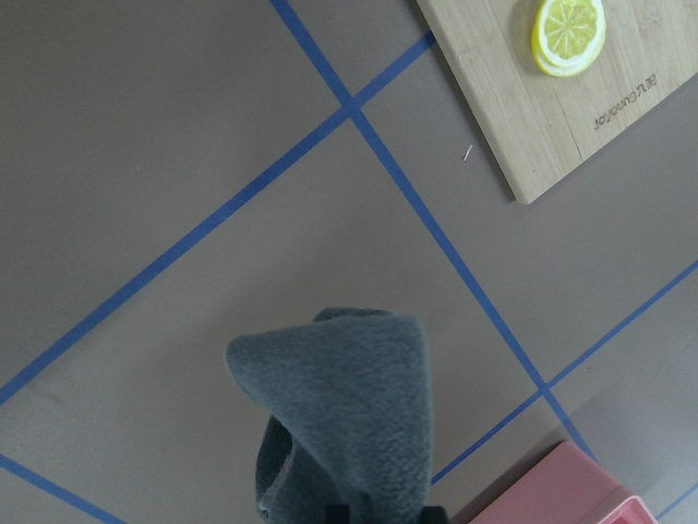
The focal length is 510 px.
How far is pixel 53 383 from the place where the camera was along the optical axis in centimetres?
39.7

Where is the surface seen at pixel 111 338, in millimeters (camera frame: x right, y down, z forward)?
(-186, 58, 398)

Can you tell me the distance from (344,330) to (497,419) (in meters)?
0.459

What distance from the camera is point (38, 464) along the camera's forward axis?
1.376 feet

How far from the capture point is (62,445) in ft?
1.376

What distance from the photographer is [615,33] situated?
415mm

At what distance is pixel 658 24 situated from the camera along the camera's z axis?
424mm

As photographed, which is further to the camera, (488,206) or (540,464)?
(540,464)

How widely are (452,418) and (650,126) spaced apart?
0.352 m

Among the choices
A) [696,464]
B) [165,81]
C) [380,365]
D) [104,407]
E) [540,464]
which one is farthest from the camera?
[696,464]

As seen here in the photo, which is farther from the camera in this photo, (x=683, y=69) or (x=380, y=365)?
(x=683, y=69)

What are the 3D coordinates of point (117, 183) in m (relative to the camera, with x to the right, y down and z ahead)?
(-0.163, -0.057, 0.356)

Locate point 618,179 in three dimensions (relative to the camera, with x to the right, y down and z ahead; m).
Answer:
(0.262, -0.083, 0.493)

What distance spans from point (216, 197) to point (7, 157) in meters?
0.135

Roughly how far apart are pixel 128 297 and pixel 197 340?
0.066 meters

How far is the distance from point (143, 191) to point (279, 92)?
121 mm

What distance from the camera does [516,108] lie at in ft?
1.357

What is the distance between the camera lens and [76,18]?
0.312 metres

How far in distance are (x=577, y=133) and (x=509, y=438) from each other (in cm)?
35.0

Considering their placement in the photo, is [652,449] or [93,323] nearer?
[93,323]

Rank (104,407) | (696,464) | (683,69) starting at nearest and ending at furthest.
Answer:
(104,407), (683,69), (696,464)

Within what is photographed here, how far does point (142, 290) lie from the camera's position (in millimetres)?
390

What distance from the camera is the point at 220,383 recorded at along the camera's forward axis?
1.454ft
